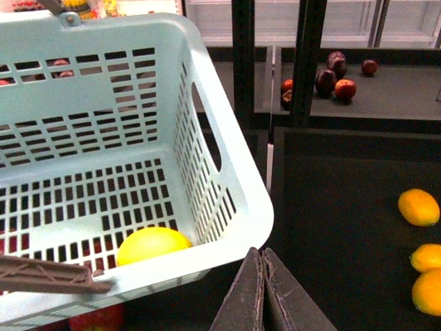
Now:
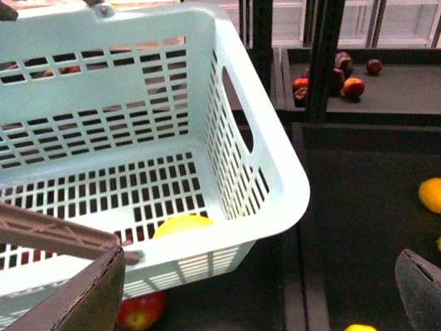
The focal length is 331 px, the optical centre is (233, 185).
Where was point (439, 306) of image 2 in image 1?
on the gripper
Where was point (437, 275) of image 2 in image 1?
on the gripper
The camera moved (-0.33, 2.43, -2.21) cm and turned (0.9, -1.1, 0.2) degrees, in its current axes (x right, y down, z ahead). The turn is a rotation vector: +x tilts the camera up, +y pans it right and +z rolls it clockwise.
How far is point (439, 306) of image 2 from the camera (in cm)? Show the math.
Match in image 1: it moves with the camera, so can't triangulate
Estimated depth ≈ 8.1 cm
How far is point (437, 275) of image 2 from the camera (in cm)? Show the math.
Match in image 1: it moves with the camera, so can't triangulate
Estimated depth ≈ 8.4 cm
